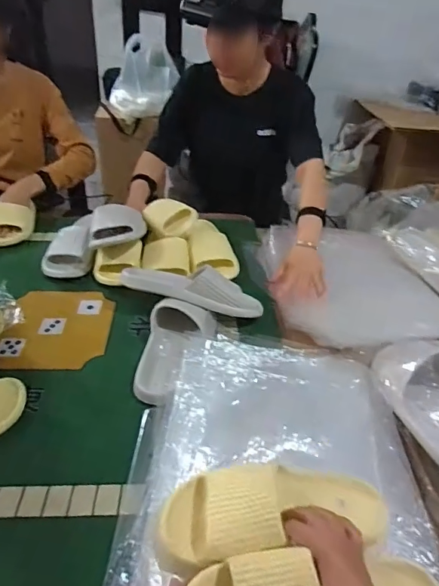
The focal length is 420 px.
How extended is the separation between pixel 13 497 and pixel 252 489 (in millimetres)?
299

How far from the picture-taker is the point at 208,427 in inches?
22.61

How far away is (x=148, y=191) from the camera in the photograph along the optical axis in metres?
1.034

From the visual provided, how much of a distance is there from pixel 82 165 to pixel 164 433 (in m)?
0.867

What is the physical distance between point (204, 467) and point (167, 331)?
9.43 inches

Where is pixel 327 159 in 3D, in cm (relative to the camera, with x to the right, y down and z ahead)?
(57.5, -70.8, 222.6)

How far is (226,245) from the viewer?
0.931 m

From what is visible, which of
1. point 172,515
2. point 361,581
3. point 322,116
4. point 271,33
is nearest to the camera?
point 361,581

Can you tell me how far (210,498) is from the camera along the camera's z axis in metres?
0.467

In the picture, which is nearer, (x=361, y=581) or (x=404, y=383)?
(x=361, y=581)

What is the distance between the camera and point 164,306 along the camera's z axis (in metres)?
0.737

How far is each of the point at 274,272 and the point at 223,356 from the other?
303 mm

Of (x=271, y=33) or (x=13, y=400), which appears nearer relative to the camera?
(x=13, y=400)

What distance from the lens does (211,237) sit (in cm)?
92.9

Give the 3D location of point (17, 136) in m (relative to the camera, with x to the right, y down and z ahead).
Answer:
(-0.547, -0.424, 1.134)

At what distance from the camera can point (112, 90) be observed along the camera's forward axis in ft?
6.972

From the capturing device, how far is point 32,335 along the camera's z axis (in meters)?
0.746

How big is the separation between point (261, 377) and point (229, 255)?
1.131ft

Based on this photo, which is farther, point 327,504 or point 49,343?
point 49,343

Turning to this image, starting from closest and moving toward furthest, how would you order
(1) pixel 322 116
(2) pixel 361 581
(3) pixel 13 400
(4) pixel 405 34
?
(2) pixel 361 581
(3) pixel 13 400
(4) pixel 405 34
(1) pixel 322 116

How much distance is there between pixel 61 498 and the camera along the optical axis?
20.72 inches

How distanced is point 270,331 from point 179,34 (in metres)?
1.953

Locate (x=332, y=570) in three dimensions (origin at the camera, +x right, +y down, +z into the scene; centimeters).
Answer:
(10.5, 25.8, 39.0)
